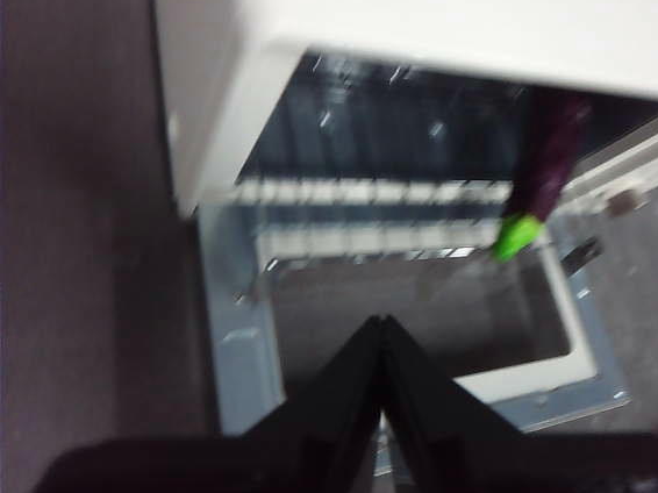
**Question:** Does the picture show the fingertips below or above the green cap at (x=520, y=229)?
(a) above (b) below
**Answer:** (b) below

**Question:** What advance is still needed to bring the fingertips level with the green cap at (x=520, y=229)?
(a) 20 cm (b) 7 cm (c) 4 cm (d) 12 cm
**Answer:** (a) 20 cm

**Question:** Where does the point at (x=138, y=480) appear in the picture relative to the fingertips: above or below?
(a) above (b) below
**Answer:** (b) below

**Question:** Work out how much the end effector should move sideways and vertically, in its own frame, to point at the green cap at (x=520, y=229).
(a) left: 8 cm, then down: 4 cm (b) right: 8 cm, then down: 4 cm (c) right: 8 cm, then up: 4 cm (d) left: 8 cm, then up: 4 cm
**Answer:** (b) right: 8 cm, then down: 4 cm

